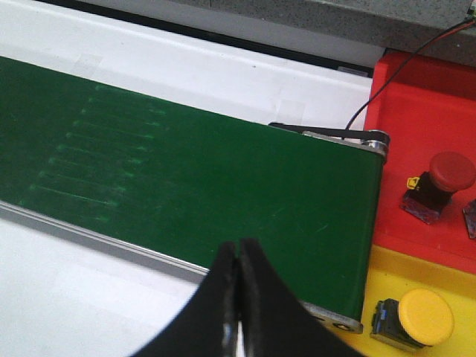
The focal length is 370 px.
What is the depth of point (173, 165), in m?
0.33
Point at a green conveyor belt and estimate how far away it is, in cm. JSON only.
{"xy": [172, 178], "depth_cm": 32.4}
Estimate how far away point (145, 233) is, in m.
0.30
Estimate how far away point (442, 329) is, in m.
0.25
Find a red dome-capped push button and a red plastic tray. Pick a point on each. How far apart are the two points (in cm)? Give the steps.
Red dome-capped push button: pixel (451, 170), depth ≈ 31.5 cm
Red plastic tray: pixel (425, 109), depth ≈ 44.2 cm
Gap across the image ≈ 8.5 cm
Depth gap = 44.2 - 31.5 = 12.7 cm
Total distance = √(gap across the image² + depth gap²) = √(8.5² + 12.7²) = 15.3 cm
